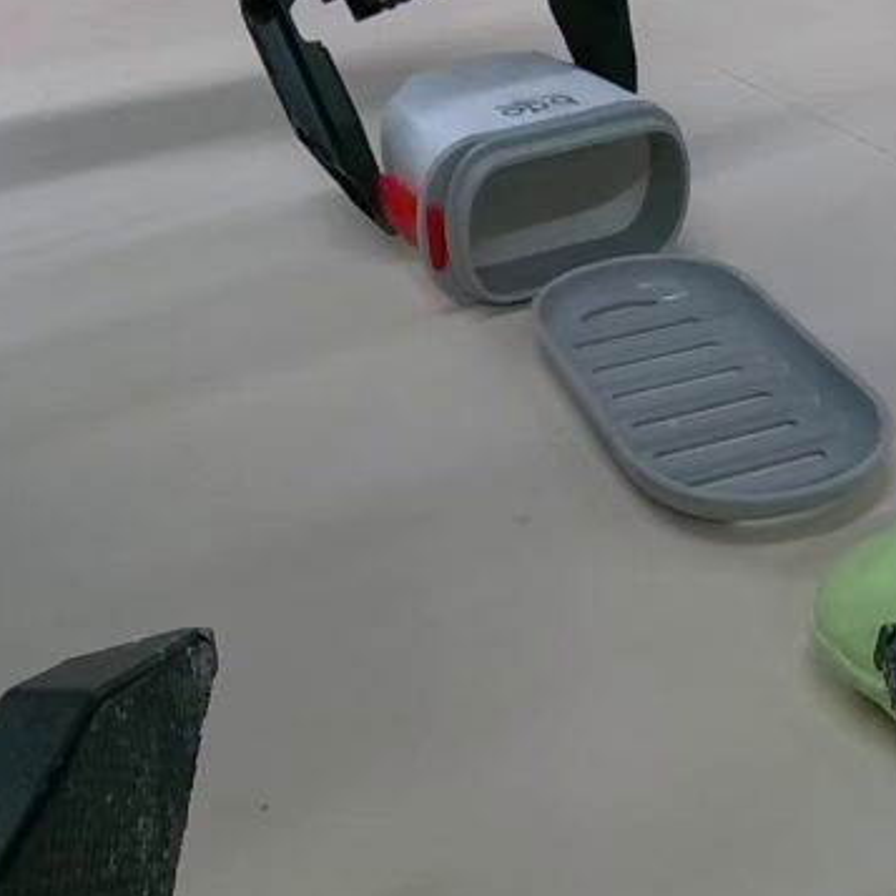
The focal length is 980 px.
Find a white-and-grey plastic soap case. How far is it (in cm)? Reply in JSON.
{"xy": [533, 171], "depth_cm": 24.1}
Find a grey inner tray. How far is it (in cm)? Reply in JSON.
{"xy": [716, 400], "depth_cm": 21.4}
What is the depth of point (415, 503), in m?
0.202
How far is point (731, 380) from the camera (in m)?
0.218
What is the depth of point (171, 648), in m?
0.094
